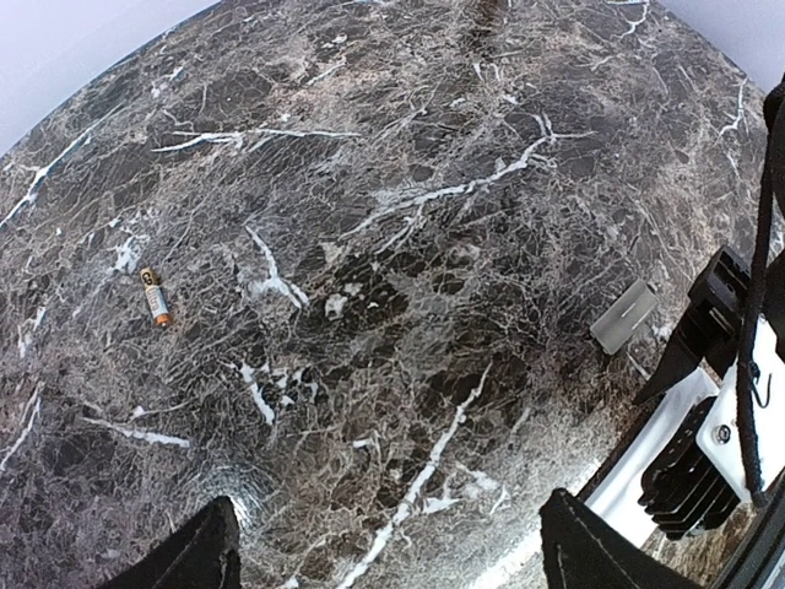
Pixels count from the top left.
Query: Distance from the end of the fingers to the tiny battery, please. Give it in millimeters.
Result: Approx. 233 millimeters
